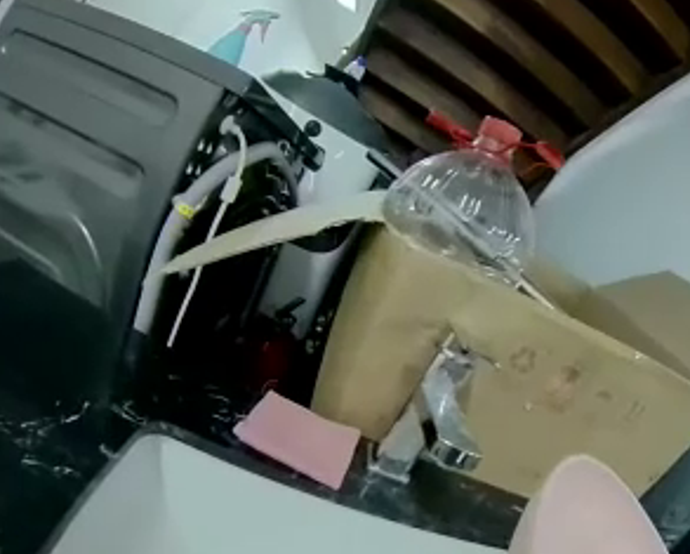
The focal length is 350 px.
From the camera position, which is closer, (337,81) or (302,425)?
(302,425)

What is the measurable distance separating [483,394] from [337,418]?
0.175 metres

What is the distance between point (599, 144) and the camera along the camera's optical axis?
1.713 m

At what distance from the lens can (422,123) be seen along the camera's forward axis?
6.978 ft

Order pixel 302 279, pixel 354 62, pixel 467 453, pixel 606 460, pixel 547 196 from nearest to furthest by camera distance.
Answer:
pixel 467 453, pixel 606 460, pixel 302 279, pixel 354 62, pixel 547 196

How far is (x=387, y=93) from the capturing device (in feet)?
6.910

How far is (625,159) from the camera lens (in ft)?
4.404

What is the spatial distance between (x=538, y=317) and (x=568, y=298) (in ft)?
1.966

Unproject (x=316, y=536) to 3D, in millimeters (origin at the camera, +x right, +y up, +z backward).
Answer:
(-38, -196, -247)

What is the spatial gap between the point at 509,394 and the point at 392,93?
2087mm

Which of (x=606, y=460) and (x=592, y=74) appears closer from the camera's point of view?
(x=606, y=460)

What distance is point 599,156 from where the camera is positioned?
1.614 metres

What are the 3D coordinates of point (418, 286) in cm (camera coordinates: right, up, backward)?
(7.0, -0.8, -35.7)

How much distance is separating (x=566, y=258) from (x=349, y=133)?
998 mm

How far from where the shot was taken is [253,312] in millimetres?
1152

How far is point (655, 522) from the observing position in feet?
1.924

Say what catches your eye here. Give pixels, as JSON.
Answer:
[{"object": "plate", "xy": [582, 524]}]

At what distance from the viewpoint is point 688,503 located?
581mm
